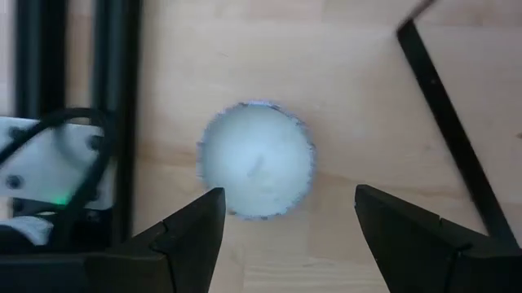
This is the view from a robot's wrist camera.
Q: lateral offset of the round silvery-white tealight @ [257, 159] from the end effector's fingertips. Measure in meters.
Left 0.013 meters.
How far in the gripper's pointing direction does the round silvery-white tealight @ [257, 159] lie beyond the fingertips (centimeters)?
2.6 centimeters.
